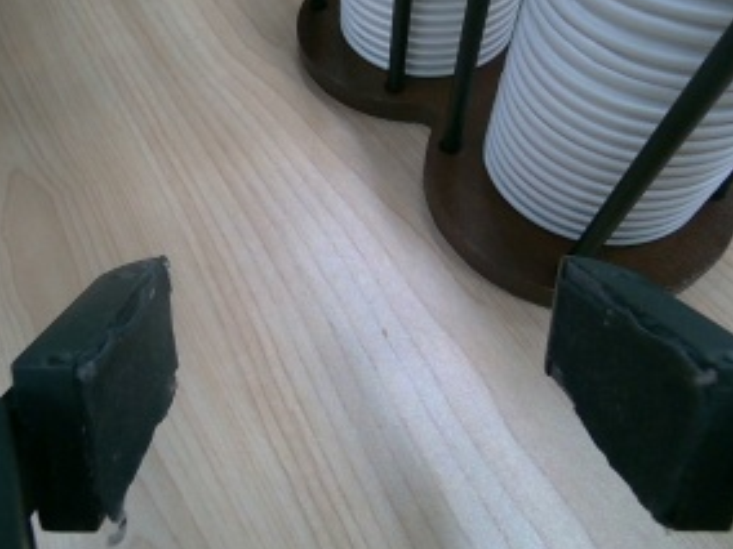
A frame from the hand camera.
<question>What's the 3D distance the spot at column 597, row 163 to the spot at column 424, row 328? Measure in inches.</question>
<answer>2.8 inches.</answer>
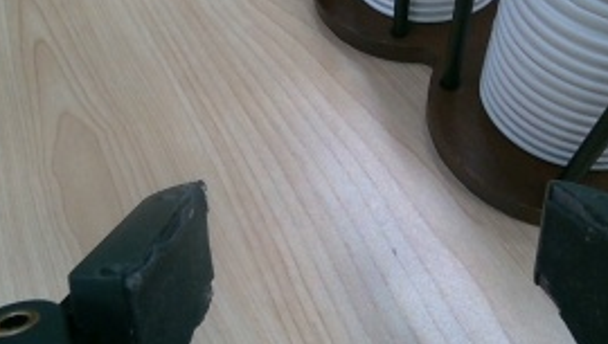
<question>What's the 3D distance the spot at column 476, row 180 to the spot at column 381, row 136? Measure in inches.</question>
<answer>1.8 inches.</answer>
